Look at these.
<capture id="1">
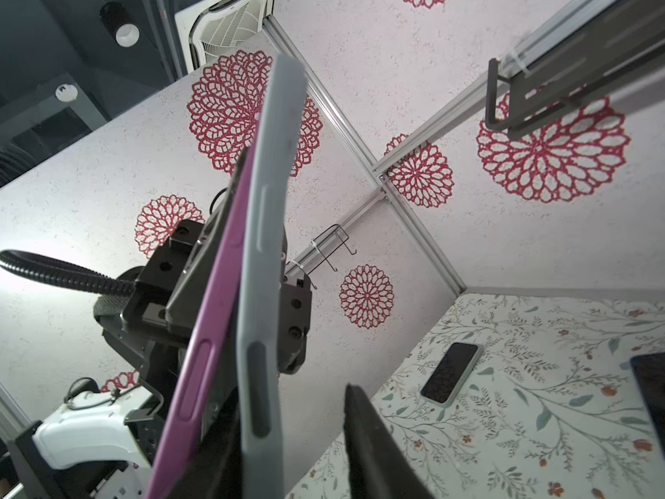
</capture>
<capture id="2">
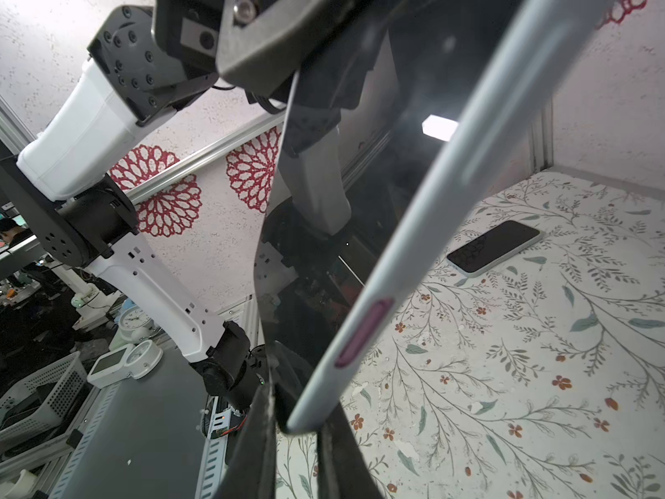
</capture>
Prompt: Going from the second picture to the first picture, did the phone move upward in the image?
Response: No

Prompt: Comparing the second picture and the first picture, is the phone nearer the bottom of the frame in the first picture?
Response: Yes

